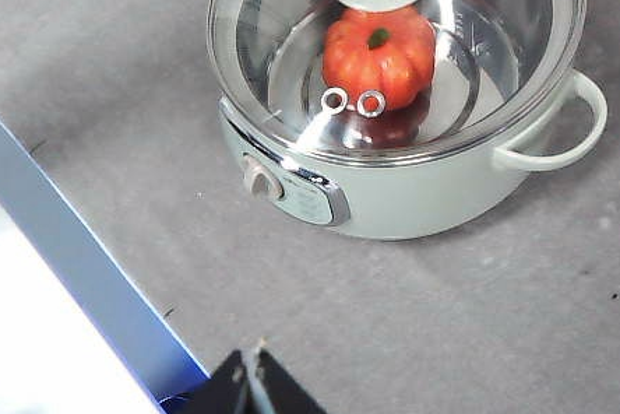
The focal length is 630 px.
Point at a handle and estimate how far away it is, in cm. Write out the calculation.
Location: (581, 88)
Opposite edges: (524, 170), (601, 89)
Apparent span = √((601 - 524)² + (170 - 89)²) = 112 px
Physical span ≈ 6.7 cm
Depth = focal length × physical span / apparent span = 630 × 6.7 / 112 = 37.7 cm
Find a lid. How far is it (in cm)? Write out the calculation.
Location: (380, 37)
Opposite edges: (210, 37), (578, 37)
Apparent span = 578 - 210 = 368 px
Physical span ≈ 23.4 cm
Depth = focal length × physical span / apparent span = 630 × 23.4 / 368 = 40.1 cm
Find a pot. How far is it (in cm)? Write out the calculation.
Location: (370, 169)
Opposite edges: (217, 74), (582, 74)
Apparent span = 582 - 217 = 365 px
Physical span ≈ 22.8 cm
Depth = focal length × physical span / apparent span = 630 × 22.8 / 365 = 39.4 cm
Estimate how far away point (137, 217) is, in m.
0.548
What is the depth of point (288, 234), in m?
0.514
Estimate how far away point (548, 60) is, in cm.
38.4
